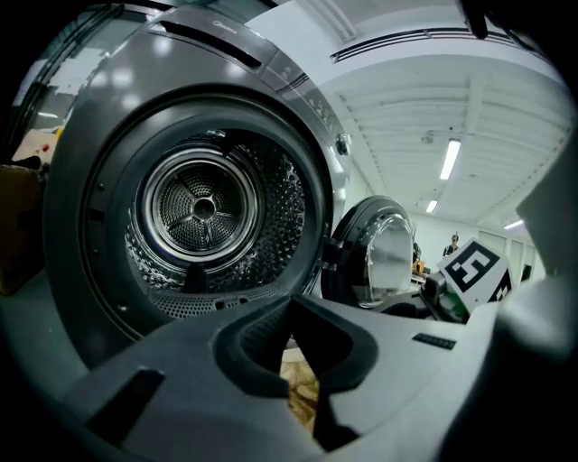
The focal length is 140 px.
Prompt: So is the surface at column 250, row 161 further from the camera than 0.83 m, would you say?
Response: Nope

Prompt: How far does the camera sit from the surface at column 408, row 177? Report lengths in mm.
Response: 2776 mm, roughly.

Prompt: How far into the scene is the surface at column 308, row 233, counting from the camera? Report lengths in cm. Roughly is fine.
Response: The camera is 38 cm from the surface at column 308, row 233.

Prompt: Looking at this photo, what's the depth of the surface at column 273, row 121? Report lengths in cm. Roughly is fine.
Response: Depth: 18 cm.

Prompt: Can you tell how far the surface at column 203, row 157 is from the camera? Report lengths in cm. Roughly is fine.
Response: Looks like 48 cm.

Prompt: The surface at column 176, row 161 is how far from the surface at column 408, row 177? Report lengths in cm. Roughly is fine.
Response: Roughly 442 cm.

